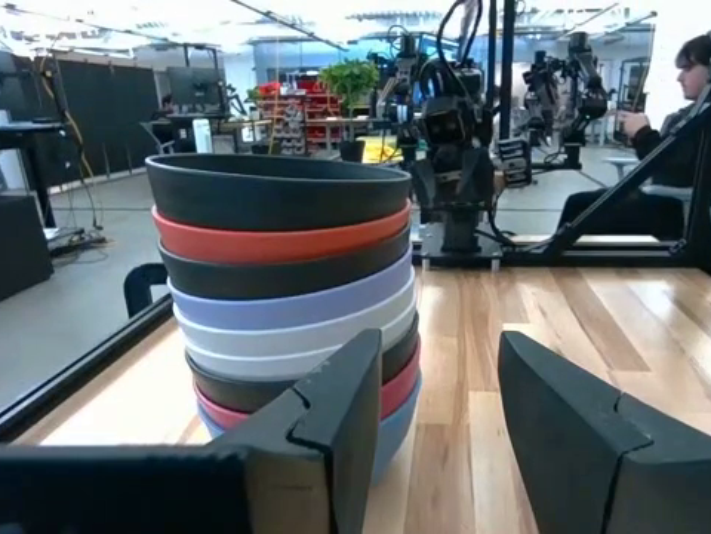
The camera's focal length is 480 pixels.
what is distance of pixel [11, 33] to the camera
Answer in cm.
The depth is 441.8 centimetres.
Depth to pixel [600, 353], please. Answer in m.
Roughly 0.472 metres from the viewpoint.
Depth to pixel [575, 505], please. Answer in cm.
The camera is 6.8 centimetres from pixel [575, 505].
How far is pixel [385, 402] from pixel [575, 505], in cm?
About 22.3 centimetres, straight-line.
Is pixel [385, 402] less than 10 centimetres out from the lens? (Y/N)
N
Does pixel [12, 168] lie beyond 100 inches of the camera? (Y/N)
Y
